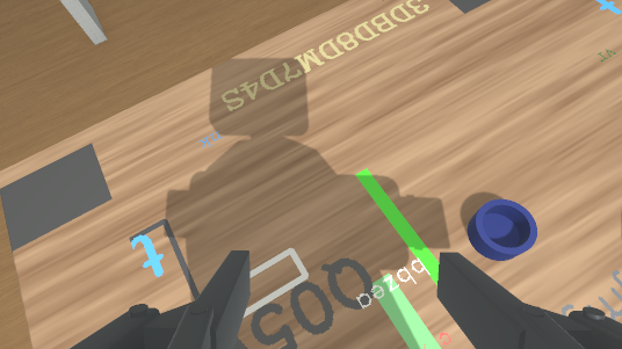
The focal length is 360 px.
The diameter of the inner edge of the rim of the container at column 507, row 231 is 25 mm.
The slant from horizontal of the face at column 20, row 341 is 0°.
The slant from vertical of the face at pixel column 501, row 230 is 90°.
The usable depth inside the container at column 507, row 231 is 13 mm.
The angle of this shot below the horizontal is 63°.
